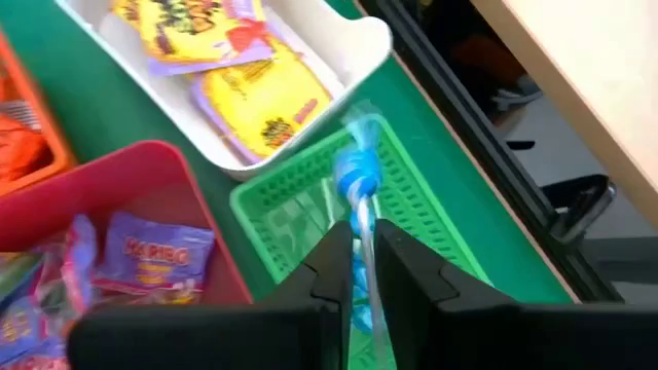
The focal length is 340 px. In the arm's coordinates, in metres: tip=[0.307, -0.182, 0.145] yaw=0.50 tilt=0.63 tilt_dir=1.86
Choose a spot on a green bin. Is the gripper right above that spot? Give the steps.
Green bin: pixel (299, 220)
Where the gripper would land: (312, 258)
Error right in the image ≈ -0.010 m
Error up in the image ≈ 0.027 m
Image right, in the arm's axes = (cos(yaw), sin(yaw)) = (cos(0.50), sin(0.50)) = (0.878, 0.479)
Image up, in the arm's axes = (-sin(yaw), cos(yaw)) = (-0.479, 0.878)
Move = error right * image right + error up * image up = -0.010 * (0.878, 0.479) + 0.027 * (-0.479, 0.878) = (-0.022, 0.019) m
New position = tip + move = (0.307, -0.182) + (-0.022, 0.019) = (0.285, -0.163) m
Length of the move = sqrt((-0.022)^2 + 0.019^2) = 0.029 m
Lined up (within 0.02 m)? 0.029 >= 0.02, so no
